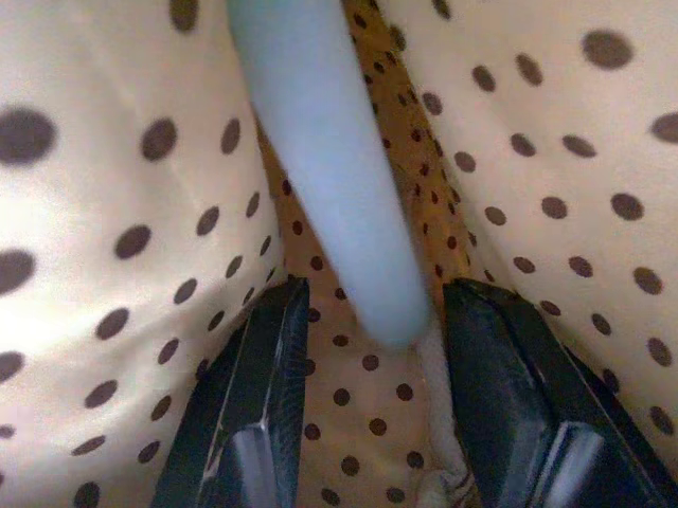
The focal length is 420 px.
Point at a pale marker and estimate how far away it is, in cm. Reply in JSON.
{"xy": [327, 159], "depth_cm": 6.9}
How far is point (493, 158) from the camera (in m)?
0.066
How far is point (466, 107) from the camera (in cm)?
6.3
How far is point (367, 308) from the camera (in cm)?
9.1
